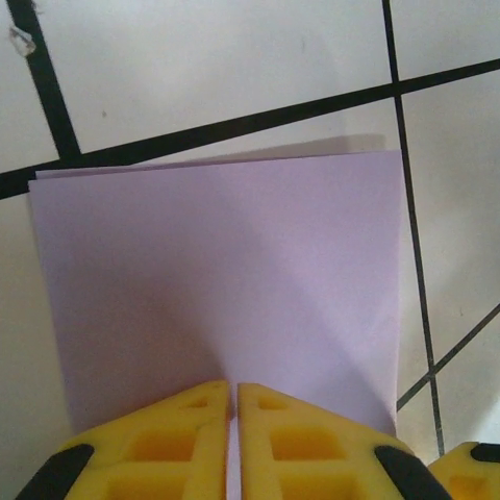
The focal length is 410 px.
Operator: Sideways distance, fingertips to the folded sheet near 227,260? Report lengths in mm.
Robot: Approximately 1 millimetre left.
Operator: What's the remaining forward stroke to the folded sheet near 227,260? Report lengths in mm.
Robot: 13 millimetres more.
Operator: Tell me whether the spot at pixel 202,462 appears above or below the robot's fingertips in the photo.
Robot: In the photo, the spot at pixel 202,462 is below the robot's fingertips.
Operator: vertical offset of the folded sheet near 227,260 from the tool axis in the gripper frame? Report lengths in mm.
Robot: Jog 29 millimetres up.
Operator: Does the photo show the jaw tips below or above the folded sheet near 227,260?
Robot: In the photo, the jaw tips are below the folded sheet near 227,260.
